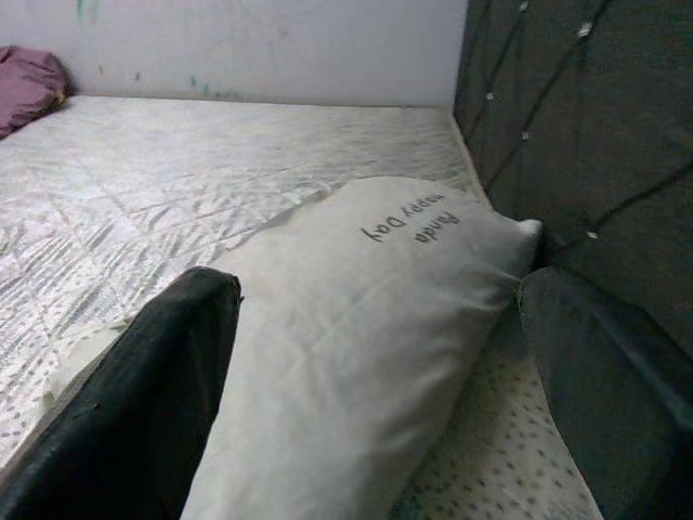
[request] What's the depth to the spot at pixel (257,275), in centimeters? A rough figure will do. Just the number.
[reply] 44
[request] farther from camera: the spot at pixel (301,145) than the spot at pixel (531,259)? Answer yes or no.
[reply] Yes.
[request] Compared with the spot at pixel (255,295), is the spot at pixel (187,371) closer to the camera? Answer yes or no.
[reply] Yes.
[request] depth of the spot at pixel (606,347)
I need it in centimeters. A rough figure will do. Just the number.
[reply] 7
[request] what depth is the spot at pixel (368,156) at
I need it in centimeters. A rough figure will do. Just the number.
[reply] 106
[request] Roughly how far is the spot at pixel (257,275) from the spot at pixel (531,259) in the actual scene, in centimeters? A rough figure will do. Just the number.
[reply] 37
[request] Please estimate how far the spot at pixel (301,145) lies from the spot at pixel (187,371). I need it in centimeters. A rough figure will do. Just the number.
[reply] 107
